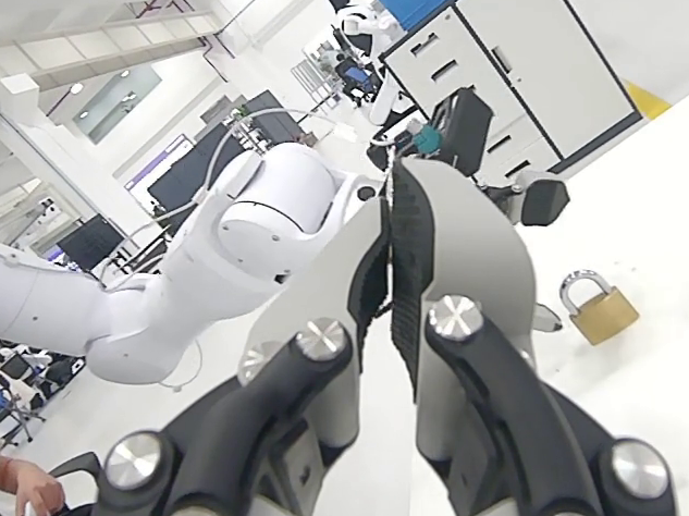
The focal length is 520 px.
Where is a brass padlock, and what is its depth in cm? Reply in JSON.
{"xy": [607, 310], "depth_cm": 40.9}
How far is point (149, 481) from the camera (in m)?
0.07
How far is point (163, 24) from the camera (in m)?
6.18
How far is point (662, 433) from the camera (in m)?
0.32
